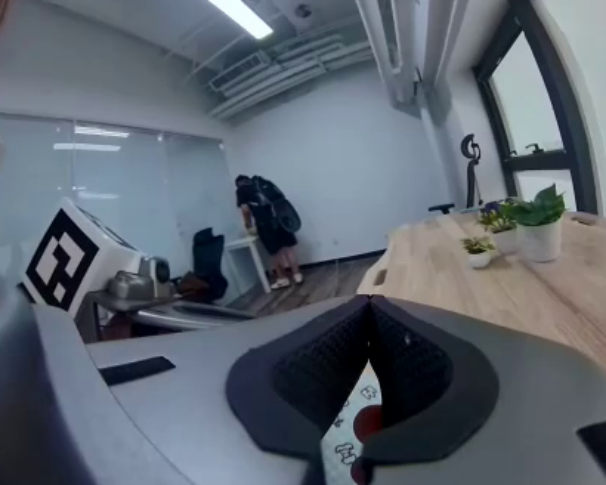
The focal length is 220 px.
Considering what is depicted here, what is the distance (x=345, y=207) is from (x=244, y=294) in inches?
75.46

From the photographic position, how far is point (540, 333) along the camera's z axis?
212 millimetres

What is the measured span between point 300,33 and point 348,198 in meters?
2.414

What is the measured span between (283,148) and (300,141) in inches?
12.60

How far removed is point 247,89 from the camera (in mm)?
2804

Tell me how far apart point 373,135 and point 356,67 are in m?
1.060

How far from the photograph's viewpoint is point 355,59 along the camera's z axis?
2202mm

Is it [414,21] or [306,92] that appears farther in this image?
[306,92]

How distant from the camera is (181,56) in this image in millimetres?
2639

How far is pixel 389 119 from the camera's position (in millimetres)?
2471

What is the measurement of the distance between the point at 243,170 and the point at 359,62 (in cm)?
252.5

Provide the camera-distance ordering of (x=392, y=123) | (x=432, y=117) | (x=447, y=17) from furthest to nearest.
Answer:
(x=392, y=123)
(x=432, y=117)
(x=447, y=17)

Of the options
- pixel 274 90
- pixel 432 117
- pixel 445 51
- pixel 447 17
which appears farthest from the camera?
pixel 274 90

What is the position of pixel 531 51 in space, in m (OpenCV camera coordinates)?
(1.114, -0.940, 0.461)

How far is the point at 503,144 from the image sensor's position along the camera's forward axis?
115.8cm

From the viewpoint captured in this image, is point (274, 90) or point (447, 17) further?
point (274, 90)

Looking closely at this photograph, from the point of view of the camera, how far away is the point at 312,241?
11.462ft

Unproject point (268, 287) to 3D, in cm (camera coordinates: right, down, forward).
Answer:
(-48.5, 62.4, 324.9)

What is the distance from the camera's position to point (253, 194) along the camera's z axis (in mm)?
2975

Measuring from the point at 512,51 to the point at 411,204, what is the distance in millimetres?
2165

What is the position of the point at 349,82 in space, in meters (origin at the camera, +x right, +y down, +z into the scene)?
(0.544, -2.224, 2.561)

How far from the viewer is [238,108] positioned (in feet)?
10.407
